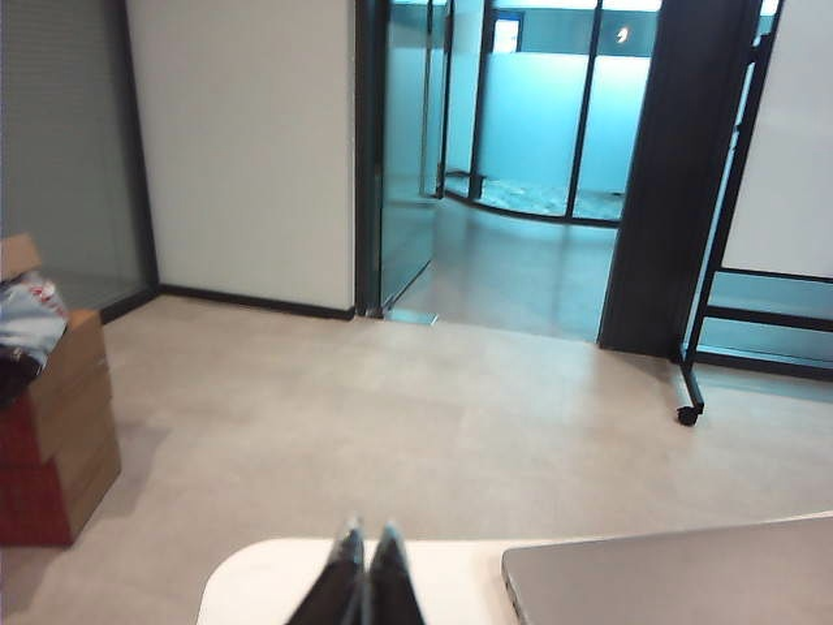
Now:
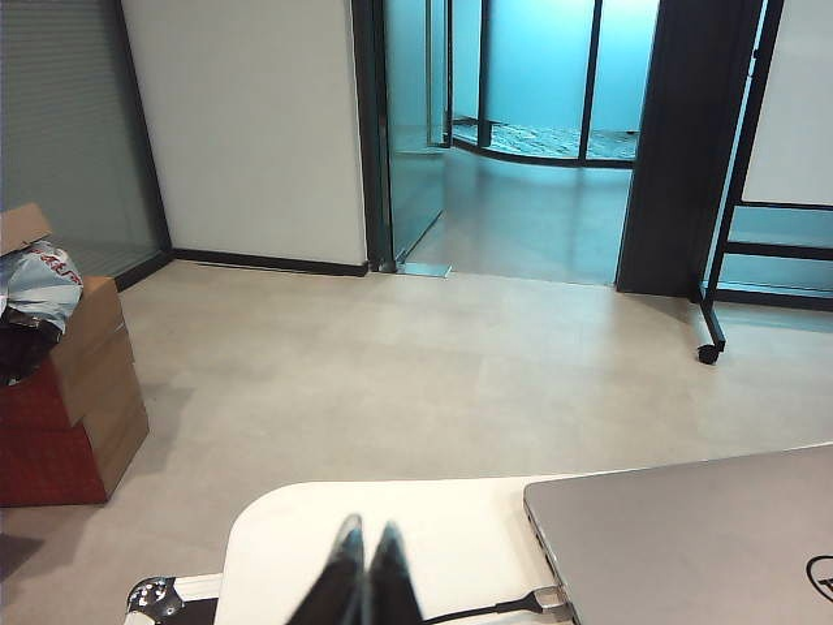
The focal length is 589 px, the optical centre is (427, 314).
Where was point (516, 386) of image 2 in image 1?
[497, 439]
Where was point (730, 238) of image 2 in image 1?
[710, 303]
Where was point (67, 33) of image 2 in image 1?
[72, 70]
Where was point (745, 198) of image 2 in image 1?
[725, 264]
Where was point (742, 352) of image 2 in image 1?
[720, 415]
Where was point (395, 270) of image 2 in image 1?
[381, 316]
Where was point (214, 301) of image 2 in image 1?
[197, 339]
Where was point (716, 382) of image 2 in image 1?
[694, 444]
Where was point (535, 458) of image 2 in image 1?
[514, 515]
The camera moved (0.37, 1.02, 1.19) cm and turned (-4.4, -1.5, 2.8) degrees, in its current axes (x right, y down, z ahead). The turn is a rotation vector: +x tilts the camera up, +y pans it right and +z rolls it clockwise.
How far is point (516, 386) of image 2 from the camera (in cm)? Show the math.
Match in image 1: (497, 439)
Lens distortion: small
Without the rotation = (497, 439) rotated by (4.4, 1.5, -2.8) degrees = (517, 389)
Shift in y = 389 - 386 = 3 px, too small to triangulate
Estimated depth ≈ 180.3 cm
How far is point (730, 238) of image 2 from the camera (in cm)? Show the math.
Match in image 1: (710, 303)
Lens distortion: small
Without the rotation = (710, 303) rotated by (4.4, 1.5, -2.8) degrees = (729, 243)
Shift in y = 243 - 238 = 5 px, too small to triangulate
Estimated depth ≈ 205.9 cm
